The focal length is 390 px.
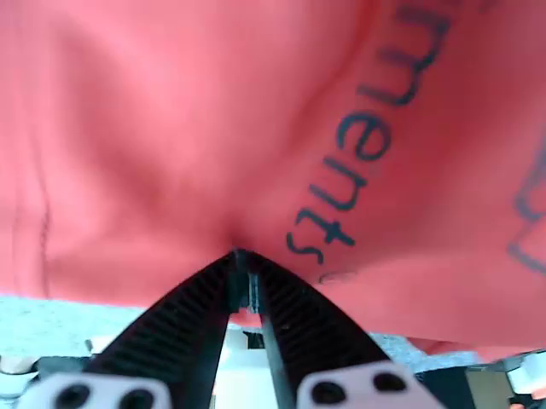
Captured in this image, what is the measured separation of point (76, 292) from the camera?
0.492ft

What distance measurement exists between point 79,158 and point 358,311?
0.12 meters

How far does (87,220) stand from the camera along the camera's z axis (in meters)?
0.13

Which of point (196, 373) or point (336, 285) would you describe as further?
point (336, 285)

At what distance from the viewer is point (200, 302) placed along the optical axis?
10.5 cm

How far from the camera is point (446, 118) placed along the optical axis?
0.346ft

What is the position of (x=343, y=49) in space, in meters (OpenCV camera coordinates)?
(0.020, -0.037, 0.096)

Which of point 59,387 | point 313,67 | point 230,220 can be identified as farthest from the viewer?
point 230,220

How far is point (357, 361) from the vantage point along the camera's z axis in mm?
83

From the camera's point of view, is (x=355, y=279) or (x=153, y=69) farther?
(x=355, y=279)

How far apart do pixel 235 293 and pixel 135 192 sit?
0.149 feet

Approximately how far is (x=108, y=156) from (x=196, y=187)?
28 millimetres

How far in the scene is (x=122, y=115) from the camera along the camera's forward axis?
4.29 inches

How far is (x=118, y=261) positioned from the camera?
141 millimetres

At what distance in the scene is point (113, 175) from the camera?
12.0 cm

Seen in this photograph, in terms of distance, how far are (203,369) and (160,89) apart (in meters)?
0.07

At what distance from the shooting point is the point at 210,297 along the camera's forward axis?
0.354 ft

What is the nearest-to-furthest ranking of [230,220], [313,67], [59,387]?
[59,387] < [313,67] < [230,220]

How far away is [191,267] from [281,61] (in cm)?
8.2

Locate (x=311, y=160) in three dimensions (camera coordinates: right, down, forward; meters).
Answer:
(0.015, -0.012, 0.117)

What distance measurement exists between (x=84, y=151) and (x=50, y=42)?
3.2 cm

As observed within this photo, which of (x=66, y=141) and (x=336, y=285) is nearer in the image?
(x=66, y=141)

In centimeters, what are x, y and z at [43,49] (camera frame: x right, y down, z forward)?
(-5.3, -3.6, 9.4)
